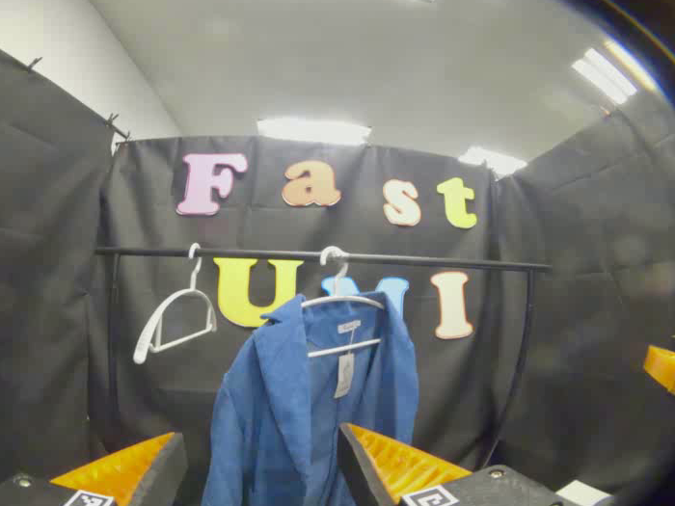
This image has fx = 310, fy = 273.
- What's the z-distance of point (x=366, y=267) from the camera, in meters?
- roughly 1.220 m
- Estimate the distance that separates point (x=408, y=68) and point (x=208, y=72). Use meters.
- roughly 1.636 m
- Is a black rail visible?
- yes
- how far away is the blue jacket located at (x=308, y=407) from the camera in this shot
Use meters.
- roughly 0.350 m
